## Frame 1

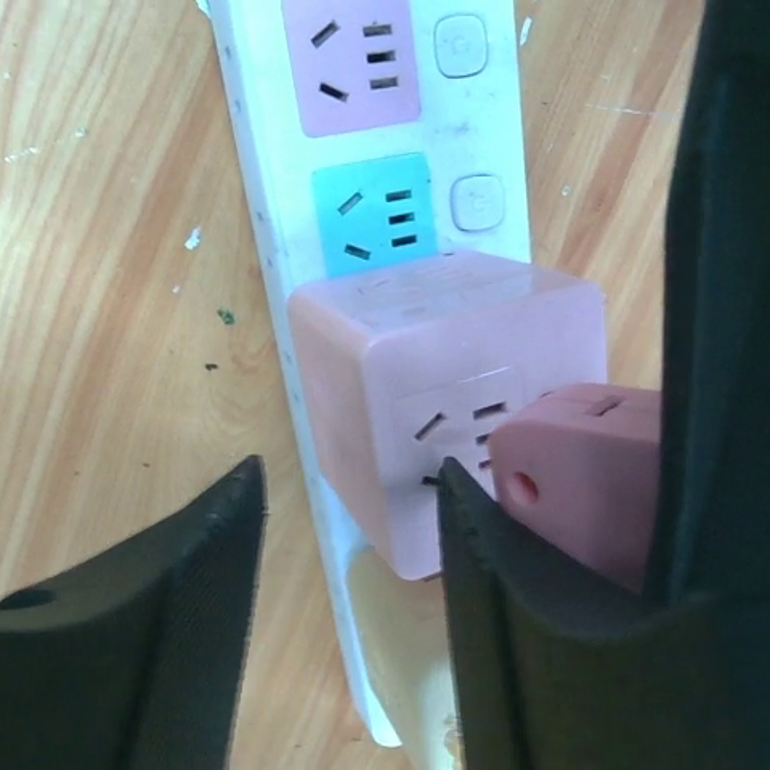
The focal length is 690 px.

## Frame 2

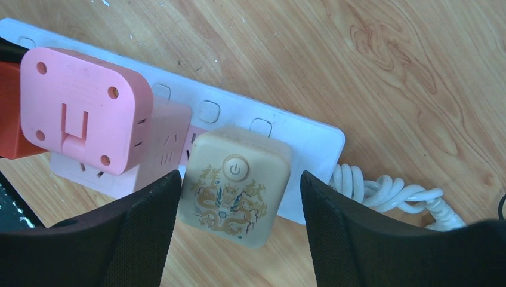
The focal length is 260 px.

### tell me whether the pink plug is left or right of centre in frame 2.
Left.

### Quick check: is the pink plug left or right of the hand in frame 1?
Right.

